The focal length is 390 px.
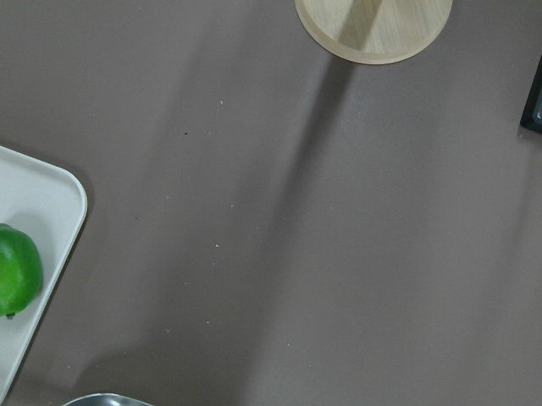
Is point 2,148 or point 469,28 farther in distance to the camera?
point 469,28

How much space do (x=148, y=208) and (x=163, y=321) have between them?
0.098 meters

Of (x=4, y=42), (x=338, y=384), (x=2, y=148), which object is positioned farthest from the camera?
(x=4, y=42)

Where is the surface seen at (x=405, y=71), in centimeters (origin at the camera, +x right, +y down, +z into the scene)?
(12.3, -12.1, 36.3)

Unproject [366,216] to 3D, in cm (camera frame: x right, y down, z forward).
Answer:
(8.3, 1.3, 34.3)

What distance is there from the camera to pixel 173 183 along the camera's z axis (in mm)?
347

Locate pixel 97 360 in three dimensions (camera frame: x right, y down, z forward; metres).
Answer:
(-0.145, 0.132, 0.325)

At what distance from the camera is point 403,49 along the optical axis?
14.19 inches

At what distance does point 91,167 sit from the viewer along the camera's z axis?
13.74 inches

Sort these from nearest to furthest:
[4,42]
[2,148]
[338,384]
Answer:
[338,384], [2,148], [4,42]

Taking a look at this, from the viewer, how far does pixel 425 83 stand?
0.361 meters

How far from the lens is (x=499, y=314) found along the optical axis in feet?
1.085

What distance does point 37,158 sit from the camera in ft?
1.150

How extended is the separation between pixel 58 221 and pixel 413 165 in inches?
12.44

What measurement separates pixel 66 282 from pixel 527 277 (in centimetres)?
39.5

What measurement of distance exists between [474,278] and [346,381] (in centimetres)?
13.9

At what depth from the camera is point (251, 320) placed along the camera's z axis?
33.0cm

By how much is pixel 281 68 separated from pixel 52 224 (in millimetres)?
246

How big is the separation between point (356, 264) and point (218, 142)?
0.533 feet

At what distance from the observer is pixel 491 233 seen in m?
0.341

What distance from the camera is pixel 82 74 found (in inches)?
14.25

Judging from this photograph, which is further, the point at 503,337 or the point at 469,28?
the point at 469,28

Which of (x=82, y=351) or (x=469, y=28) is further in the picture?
(x=469, y=28)
